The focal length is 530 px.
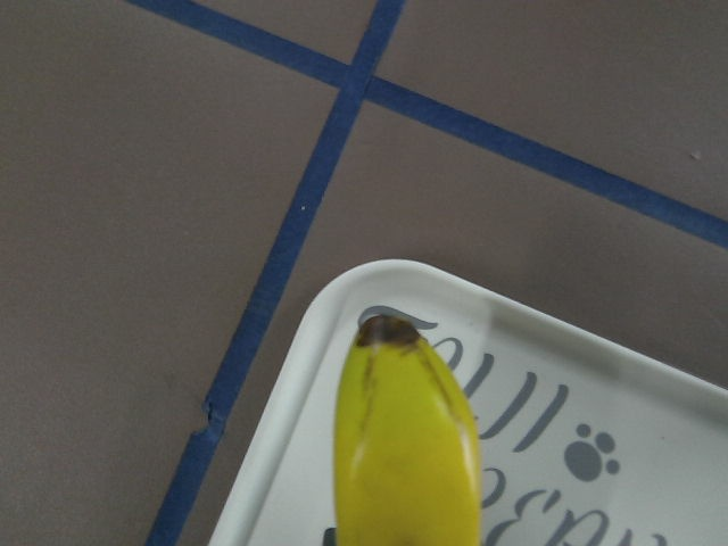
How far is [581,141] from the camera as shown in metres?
0.197

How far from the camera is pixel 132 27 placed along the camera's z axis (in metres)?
0.199

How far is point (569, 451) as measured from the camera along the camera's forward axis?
0.609 feet

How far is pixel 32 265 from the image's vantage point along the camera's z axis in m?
0.191

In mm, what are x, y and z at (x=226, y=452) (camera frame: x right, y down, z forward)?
(-48, 62, 185)

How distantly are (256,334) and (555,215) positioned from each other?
0.385 ft

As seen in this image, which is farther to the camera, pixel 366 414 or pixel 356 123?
pixel 356 123

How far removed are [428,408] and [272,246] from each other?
8.1 centimetres

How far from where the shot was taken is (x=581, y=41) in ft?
0.655

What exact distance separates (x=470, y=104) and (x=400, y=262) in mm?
67

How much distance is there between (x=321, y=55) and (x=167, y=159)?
0.227 feet

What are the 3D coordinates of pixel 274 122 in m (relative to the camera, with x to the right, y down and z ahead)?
(-0.033, -0.057, 0.196)

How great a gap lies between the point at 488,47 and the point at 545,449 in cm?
14.9

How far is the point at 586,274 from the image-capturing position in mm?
192

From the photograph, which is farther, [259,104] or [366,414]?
[259,104]

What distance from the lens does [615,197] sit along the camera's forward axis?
0.195m

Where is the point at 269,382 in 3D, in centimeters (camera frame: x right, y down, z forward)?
(-3.4, 3.8, 18.8)

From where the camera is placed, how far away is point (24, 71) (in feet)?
0.645

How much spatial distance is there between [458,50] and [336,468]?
0.155 metres

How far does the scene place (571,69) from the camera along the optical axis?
199 mm
